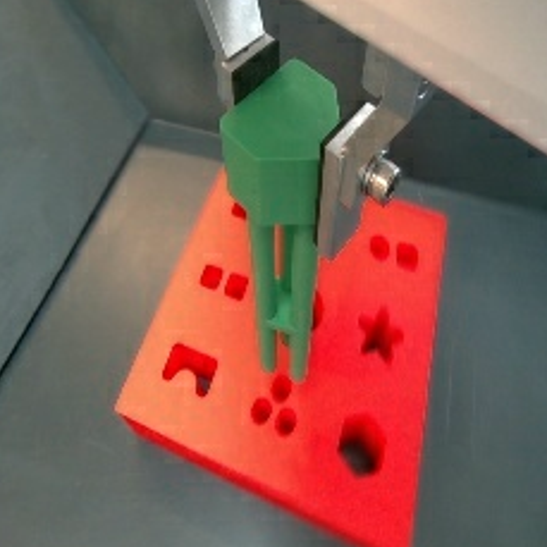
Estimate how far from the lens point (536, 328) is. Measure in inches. 13.9 in.
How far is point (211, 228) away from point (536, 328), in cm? 31.9 cm.
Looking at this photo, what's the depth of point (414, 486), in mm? 256 mm.
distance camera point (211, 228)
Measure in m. 0.360 m.
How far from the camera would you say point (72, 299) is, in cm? 38.9 cm.
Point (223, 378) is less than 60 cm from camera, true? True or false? True.
